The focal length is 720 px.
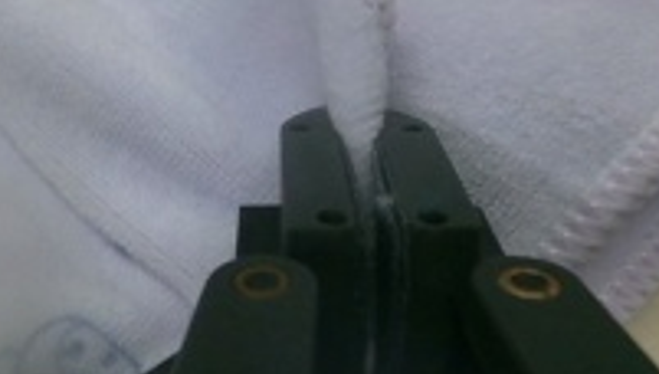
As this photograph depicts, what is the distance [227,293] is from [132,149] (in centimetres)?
9.0

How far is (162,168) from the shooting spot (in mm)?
147

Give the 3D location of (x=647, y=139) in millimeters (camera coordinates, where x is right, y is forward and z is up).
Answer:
(52, 120, 8)

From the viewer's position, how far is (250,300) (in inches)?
2.73

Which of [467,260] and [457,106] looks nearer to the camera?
[467,260]

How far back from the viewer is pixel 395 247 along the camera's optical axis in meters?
0.08

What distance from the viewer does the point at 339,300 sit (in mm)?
82

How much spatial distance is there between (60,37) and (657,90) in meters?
0.12

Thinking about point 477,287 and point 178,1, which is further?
point 178,1

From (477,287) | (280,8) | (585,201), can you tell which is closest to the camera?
(477,287)

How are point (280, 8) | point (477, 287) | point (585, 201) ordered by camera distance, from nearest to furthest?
point (477, 287) → point (585, 201) → point (280, 8)

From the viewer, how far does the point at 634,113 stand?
0.412 feet

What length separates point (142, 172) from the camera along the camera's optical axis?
149 mm

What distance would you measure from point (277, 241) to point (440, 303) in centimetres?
2.1

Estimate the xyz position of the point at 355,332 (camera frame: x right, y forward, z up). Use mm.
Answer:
(3, 84, -17)

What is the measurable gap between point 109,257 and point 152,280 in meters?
0.01

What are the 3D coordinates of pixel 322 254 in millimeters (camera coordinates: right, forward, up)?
(-1, 80, -7)

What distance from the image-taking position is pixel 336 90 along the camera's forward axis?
0.426 ft

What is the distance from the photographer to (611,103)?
12.8 cm

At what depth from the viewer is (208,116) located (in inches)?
5.81

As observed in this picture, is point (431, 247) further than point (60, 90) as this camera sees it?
No

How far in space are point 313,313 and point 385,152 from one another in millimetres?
37
